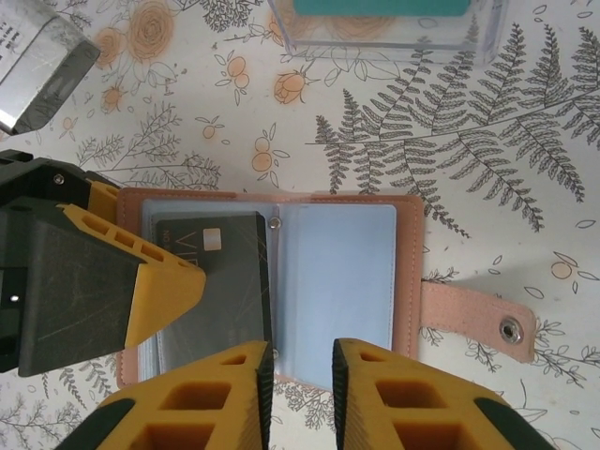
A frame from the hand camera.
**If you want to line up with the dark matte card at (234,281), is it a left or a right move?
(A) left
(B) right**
A

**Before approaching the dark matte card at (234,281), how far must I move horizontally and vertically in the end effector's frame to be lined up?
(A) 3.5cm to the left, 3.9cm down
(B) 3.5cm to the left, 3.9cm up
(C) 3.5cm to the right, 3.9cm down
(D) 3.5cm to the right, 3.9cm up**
A

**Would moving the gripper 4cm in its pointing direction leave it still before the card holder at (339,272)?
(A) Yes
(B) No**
A

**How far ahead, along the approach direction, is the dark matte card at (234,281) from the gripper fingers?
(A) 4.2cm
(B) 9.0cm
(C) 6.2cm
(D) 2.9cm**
B

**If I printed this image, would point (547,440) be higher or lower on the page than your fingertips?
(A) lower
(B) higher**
A

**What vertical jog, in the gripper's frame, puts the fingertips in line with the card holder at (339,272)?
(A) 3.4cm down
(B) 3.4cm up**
A

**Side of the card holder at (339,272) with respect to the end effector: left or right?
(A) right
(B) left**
A

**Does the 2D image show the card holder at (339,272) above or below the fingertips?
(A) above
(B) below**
A

